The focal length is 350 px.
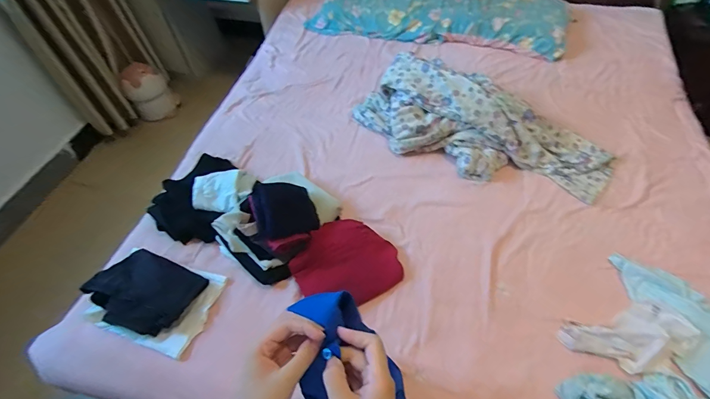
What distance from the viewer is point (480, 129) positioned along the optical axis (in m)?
1.122

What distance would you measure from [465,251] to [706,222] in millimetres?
693

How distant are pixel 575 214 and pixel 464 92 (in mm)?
495

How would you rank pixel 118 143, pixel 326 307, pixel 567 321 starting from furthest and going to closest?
pixel 118 143 → pixel 567 321 → pixel 326 307

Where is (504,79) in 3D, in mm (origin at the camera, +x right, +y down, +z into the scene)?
(616, -493, 1431)

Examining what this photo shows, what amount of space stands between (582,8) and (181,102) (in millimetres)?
2224

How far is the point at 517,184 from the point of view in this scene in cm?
110.5

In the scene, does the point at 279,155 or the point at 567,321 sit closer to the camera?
the point at 567,321

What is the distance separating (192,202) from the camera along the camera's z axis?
105.8 cm

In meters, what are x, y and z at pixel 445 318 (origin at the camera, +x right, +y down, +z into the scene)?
(0.230, 0.303, 0.887)

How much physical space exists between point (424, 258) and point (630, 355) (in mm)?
504

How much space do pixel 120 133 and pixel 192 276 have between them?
134.2cm

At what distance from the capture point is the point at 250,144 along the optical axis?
4.171ft

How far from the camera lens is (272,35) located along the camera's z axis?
1.647 metres

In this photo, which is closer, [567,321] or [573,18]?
[567,321]

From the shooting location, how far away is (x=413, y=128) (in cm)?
116.6

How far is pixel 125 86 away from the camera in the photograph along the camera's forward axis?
1.888m

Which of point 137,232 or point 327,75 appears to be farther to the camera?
point 327,75

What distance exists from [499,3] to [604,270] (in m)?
1.248

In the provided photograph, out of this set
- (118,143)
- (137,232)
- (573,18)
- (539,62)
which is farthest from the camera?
(118,143)

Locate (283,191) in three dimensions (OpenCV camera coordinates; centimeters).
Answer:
(-19.9, -2.2, 96.6)

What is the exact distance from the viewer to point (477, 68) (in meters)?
1.465

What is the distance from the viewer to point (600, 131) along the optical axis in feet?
4.001
